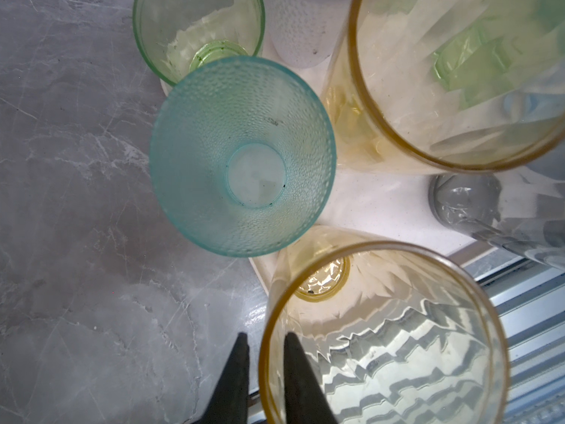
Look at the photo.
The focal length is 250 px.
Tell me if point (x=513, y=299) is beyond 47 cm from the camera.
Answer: No
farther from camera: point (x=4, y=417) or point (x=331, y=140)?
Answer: point (x=4, y=417)
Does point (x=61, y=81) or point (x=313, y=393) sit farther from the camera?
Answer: point (x=61, y=81)
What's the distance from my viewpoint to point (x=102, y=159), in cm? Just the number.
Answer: 21.5
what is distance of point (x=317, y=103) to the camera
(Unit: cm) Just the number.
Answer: 10.4
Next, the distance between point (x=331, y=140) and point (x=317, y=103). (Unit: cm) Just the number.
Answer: 1.5
